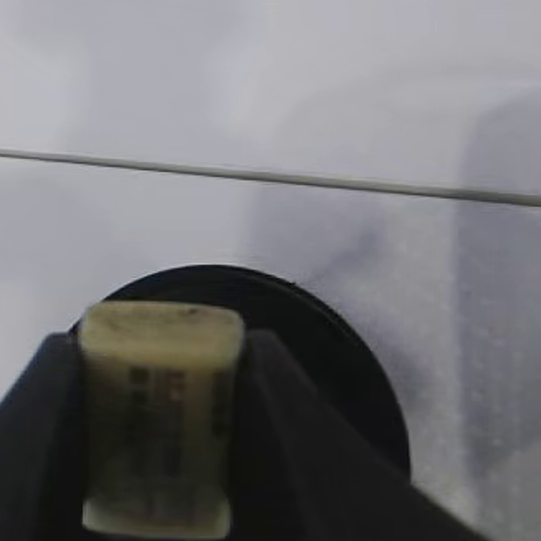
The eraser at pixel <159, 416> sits 14 millimeters from the gripper's fingertips.
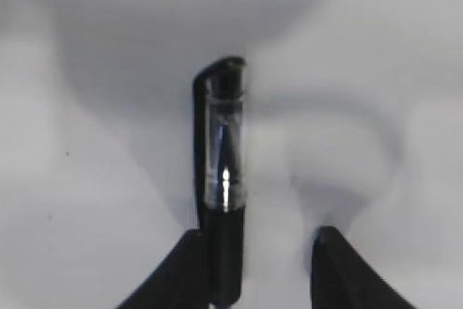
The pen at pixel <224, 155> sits 30 millimeters from the gripper's fingertips.
